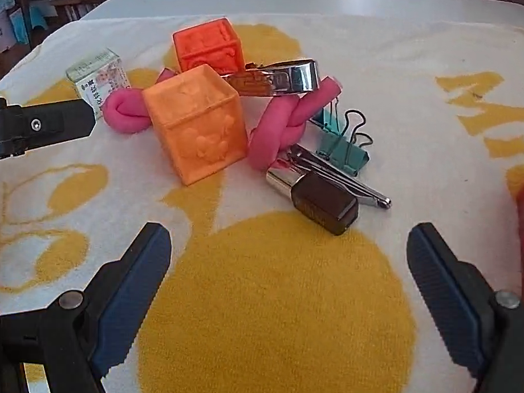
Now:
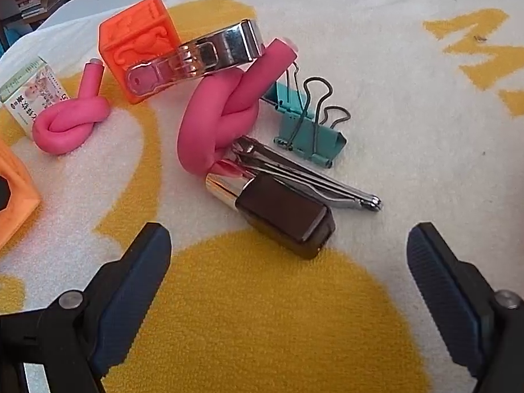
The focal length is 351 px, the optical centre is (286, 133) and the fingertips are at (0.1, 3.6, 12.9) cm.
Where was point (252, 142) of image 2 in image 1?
[301, 149]
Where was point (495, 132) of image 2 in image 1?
[476, 166]
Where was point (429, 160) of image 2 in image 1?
[426, 179]
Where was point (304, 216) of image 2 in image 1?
[339, 203]
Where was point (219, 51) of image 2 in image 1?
[289, 80]
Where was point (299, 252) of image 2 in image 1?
[331, 229]
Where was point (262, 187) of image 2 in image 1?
[311, 180]
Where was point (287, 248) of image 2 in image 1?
[322, 226]
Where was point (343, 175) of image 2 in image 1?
[365, 182]
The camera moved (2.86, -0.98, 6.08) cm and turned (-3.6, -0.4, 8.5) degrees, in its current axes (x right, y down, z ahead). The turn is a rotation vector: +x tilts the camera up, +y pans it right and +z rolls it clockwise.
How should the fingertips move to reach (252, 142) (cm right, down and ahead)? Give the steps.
Match in image 1: (301, 149)
Lens distortion: small
With the camera's turn undone = (301, 149) rotated by (3.6, 0.4, -8.5) degrees = (304, 124)
Parallax in x = 304 − 252 = 52 px
Pixels from centre = 304 − 286 = 18 px
Depth = (focal length × move right − pixels from centre × move ahead) ÷ parallax = (351 × 2.86 − 18 × 6.08) ÷ 52 = (1003.86 − 109.44) ÷ 52 = 894.42 ÷ 52 = 17.2 cm
Right of the camera = (x − centre x) × depth ÷ focal length = (252 − 286) × 17.2 ÷ 351 = -1.7 cm
Down from the camera = (y − centre y) × depth ÷ focal length = (142 − 133) × 17.2 ÷ 351 = 0.4 cm
Offset = (right, down, depth) − fingertips = (-1.7, 0.4, 17.2) − (0.1, 3.6, 12.9) = (-1.8, -3.2, 4.3) cm
Is that point where the fingertips would close? no
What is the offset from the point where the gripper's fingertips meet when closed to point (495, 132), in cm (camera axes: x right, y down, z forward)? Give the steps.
Match in image 1: (476, 166)
Lens distortion: too large to triangulate
Depth ≈ 15.4 cm
Right of the camera ≈ 10.5 cm
Down from the camera ≈ 0.0 cm
Offset = (right, down, depth) − fingertips = (10.5, 0.0, 15.4) − (0.1, 3.6, 12.9) = (10.4, -3.6, 2.5) cm
Is that point where the fingertips would close? no
